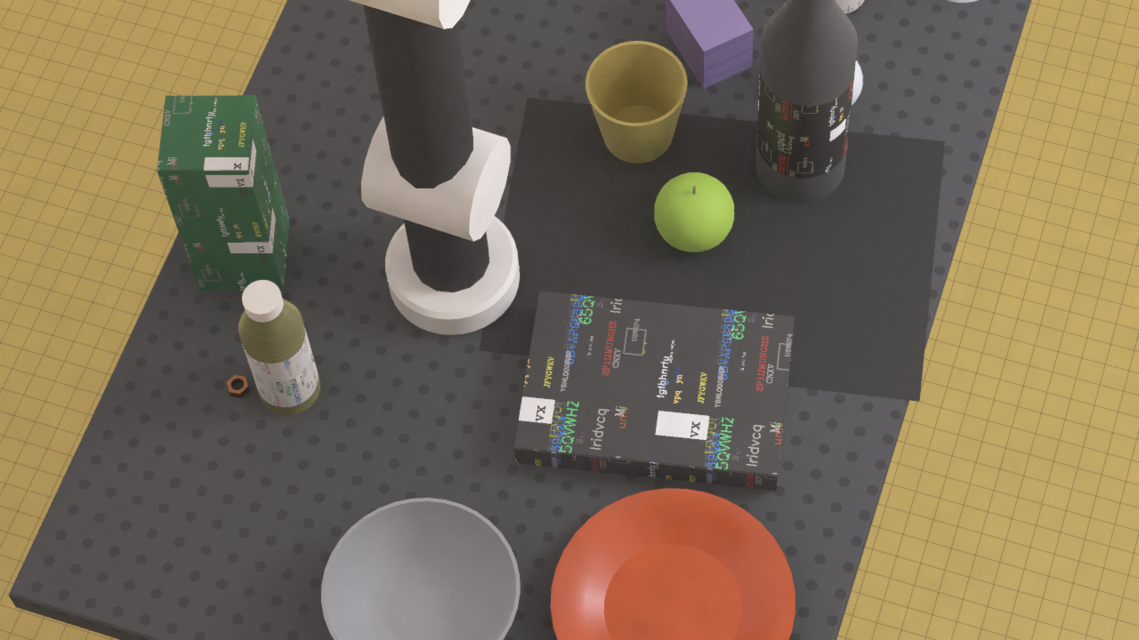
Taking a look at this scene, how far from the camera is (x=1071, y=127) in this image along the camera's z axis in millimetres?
3262

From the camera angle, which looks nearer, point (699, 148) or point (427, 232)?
point (427, 232)

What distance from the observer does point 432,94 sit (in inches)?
71.47

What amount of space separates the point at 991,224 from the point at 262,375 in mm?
1438

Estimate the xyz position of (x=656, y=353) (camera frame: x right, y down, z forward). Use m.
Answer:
(0.070, 0.027, 2.041)

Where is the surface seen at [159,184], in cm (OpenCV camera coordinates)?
(-53.3, -17.7, 328.0)

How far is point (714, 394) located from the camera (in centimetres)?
202.1

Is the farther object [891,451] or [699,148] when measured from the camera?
[699,148]

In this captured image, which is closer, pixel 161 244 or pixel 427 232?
pixel 427 232

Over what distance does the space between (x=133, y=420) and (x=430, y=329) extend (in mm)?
253

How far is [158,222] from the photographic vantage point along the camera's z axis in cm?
325.3

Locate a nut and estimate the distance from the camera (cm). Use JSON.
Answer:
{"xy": [236, 380], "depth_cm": 207.2}

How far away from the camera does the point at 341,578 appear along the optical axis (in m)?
1.959

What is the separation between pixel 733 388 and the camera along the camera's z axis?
202.2 cm

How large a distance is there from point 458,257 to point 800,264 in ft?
0.965

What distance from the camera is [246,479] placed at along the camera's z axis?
2034 millimetres

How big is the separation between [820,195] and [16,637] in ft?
4.310

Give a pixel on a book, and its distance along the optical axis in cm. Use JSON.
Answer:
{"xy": [656, 390], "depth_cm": 202.5}

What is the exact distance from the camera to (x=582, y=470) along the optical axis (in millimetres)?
2025
